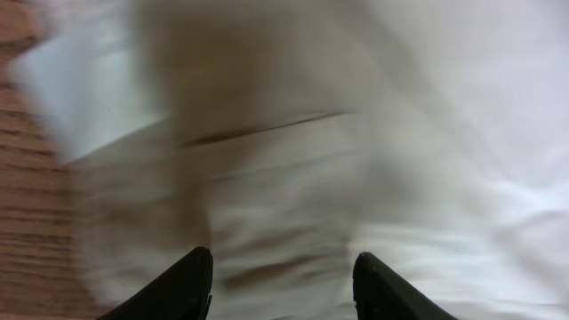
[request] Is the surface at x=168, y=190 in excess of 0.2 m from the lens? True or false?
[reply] false
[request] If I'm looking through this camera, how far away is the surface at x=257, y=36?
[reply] around 0.096 m
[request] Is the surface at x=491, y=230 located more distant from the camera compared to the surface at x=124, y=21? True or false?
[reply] true
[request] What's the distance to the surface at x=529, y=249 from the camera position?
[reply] around 0.125 m
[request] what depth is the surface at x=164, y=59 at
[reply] around 0.097 m
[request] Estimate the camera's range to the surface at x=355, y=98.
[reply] around 0.103 m
